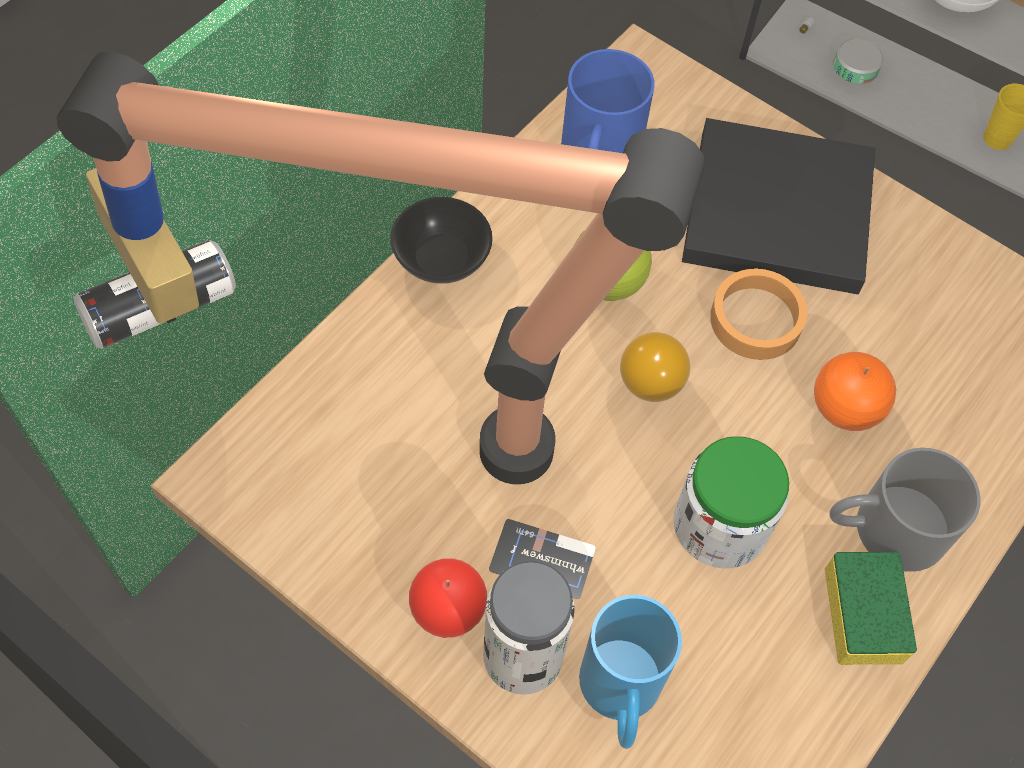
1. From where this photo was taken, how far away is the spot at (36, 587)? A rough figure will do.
I'd say 73 inches.
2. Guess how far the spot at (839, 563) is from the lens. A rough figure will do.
The camera is 45 inches from the spot at (839, 563).
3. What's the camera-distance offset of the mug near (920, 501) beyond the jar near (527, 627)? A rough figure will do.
by 9 inches
